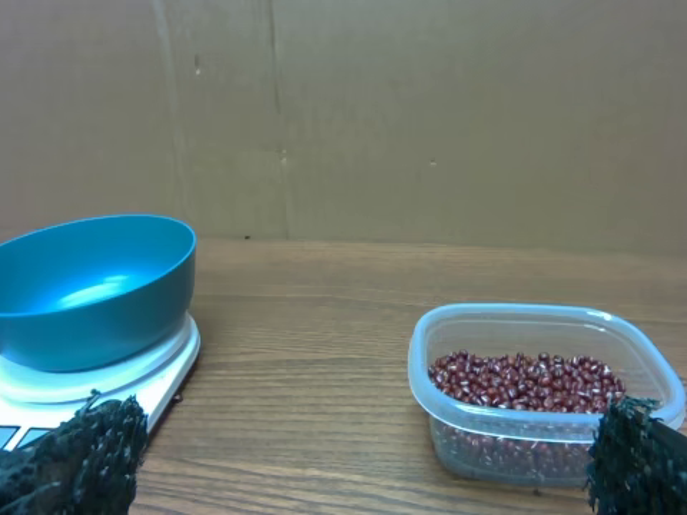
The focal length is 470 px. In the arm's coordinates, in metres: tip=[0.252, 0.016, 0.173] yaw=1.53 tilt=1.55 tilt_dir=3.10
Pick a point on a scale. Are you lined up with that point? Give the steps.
Scale: at (16, 401)
Where the gripper would land if it went straight down: below the picture
Offset right in the picture ≈ -0.249 m
Offset up in the picture ≈ 0.172 m
Picture right, in the arm's axes = (cos(yaw), sin(yaw)) = (cos(1.53), sin(1.53)) = (0.041, 0.999)
Picture up, in the arm's axes = (-sin(yaw), cos(yaw)) = (-0.999, 0.041)
Move = offset right * picture right + offset up * picture up = -0.249 * (0.041, 0.999) + 0.172 * (-0.999, 0.041) = (-0.182, -0.242) m
Goal = tip + move = (0.252, 0.016) + (-0.182, -0.242) = (0.070, -0.226) m
Length of the move = sqrt((-0.182)^2 + (-0.242)^2) = 0.303 m
Lined up (within 0.02 m)? 0.303 >= 0.02, so no
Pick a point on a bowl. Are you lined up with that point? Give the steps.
Bowl: at (55, 271)
Where the gripper would land if it went straight down: below the picture
Offset right in the picture ≈ -0.282 m
Offset up in the picture ≈ 0.286 m
Picture right, in the arm's axes = (cos(yaw), sin(yaw)) = (cos(1.53), sin(1.53)) = (0.041, 0.999)
Picture up, in the arm's axes = (-sin(yaw), cos(yaw)) = (-0.999, 0.041)
Move = offset right * picture right + offset up * picture up = -0.282 * (0.041, 0.999) + 0.286 * (-0.999, 0.041) = (-0.297, -0.270) m
Goal = tip + move = (0.252, 0.016) + (-0.297, -0.270) = (-0.045, -0.254) m
Length of the move = sqrt((-0.297)^2 + (-0.270)^2) = 0.401 m
Lined up (within 0.02 m)? 0.401 >= 0.02, so no
